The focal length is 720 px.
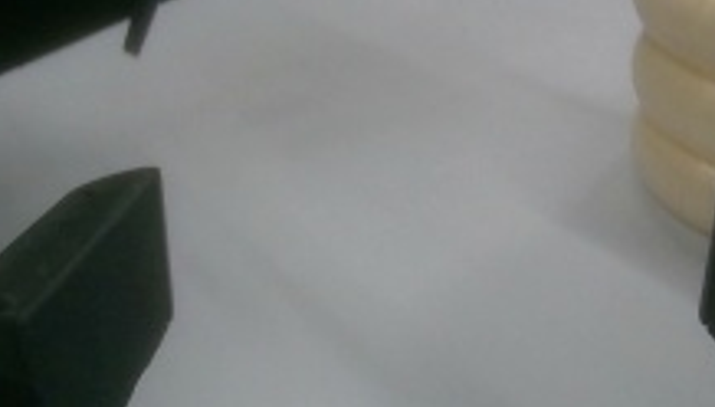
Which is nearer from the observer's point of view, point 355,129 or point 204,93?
point 355,129

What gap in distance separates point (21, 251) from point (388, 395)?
0.574ft

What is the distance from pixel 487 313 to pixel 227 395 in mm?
94

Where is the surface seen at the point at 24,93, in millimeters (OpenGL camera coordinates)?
(-218, 72, -466)

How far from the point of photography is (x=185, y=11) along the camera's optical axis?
1.685 feet

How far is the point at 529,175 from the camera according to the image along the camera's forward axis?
0.989 feet

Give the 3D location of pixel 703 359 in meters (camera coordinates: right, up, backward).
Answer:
(0.107, -0.048, -0.220)

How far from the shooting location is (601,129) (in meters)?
0.314

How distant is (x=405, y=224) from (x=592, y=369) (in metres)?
0.098

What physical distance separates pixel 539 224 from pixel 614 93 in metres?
0.094

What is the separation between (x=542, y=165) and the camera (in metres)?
0.304

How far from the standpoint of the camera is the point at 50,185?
37.7 centimetres

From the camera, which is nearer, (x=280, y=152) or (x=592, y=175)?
(x=592, y=175)

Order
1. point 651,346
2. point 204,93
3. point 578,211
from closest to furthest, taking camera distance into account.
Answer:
point 651,346, point 578,211, point 204,93

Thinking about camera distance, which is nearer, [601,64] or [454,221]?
[454,221]

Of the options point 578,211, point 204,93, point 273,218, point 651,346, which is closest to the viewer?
point 651,346

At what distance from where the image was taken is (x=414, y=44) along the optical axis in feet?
1.341

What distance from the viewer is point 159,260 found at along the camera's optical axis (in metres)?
0.096

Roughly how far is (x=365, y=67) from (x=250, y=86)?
0.068m

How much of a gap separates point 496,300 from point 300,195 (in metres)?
0.110

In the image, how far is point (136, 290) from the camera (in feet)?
0.294

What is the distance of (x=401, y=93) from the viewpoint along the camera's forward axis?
372 mm

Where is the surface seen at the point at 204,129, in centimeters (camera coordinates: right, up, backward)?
(-8.2, 4.0, -38.7)
